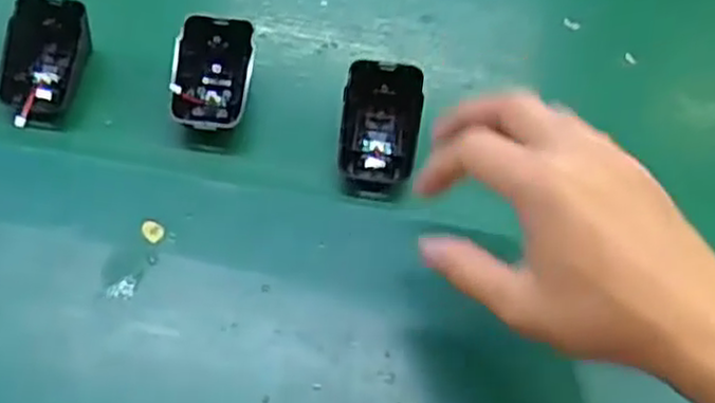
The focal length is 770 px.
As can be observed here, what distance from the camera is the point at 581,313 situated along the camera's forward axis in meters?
0.286

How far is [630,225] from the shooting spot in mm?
280

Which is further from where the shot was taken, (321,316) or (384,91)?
(384,91)

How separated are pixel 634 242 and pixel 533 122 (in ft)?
0.230

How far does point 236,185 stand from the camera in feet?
1.470

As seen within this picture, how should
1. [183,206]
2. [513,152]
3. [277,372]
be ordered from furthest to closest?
1. [183,206]
2. [277,372]
3. [513,152]

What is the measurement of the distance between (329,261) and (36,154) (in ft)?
0.597

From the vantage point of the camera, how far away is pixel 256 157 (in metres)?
0.465

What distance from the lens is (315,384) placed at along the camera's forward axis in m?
0.380

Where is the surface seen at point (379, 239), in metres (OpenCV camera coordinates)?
(0.012, 0.021, 0.428)

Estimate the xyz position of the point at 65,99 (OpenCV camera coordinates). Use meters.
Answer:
(-0.175, -0.061, 0.455)

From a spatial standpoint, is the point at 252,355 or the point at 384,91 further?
the point at 384,91

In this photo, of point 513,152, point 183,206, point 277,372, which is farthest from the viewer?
point 183,206

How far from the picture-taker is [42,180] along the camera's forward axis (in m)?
0.432

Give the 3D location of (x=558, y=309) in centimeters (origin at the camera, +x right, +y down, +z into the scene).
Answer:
(7.6, 4.1, 29.1)

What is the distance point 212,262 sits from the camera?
410mm

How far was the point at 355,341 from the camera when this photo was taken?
0.393 metres

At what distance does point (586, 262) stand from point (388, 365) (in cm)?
13.9

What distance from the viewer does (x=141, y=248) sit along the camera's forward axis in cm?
41.1

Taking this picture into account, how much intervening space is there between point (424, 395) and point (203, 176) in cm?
17.9

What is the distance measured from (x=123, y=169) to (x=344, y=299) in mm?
150

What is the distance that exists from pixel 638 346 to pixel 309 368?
166 millimetres

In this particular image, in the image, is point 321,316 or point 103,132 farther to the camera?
point 103,132
